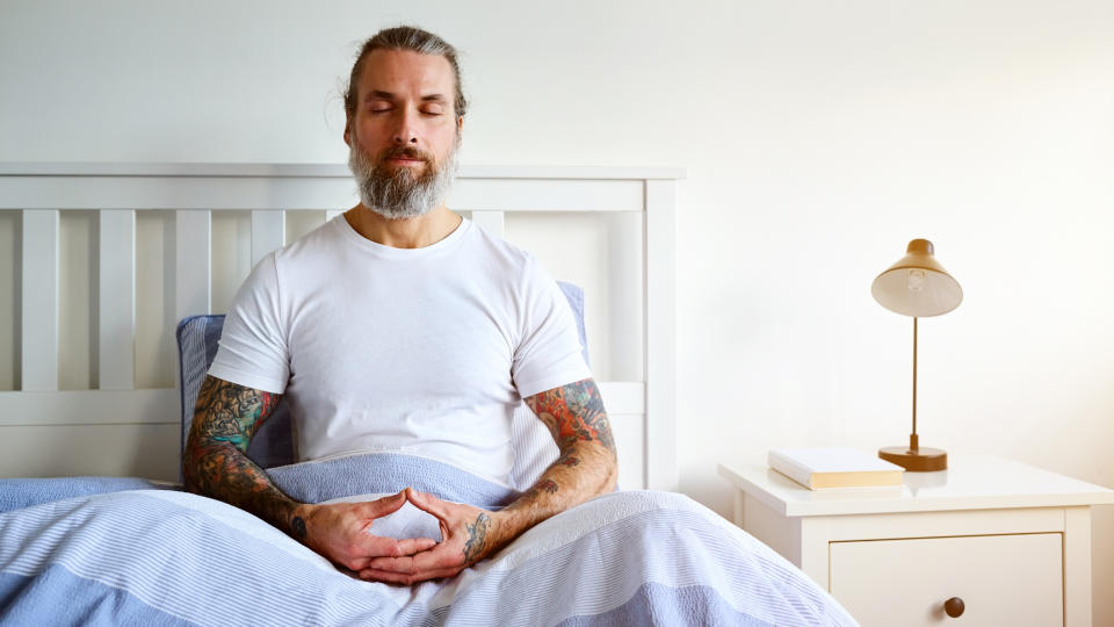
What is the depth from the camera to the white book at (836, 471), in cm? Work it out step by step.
Opposite edges: (770, 469), (904, 469)
Real size across the line of sight ~ 22.3 cm
Apparent size = 904 - 770 = 134 px
Focal length ~ 790 px
Depth = focal length * real size / apparent size = 790 * 22.3 / 134 = 131.5 cm
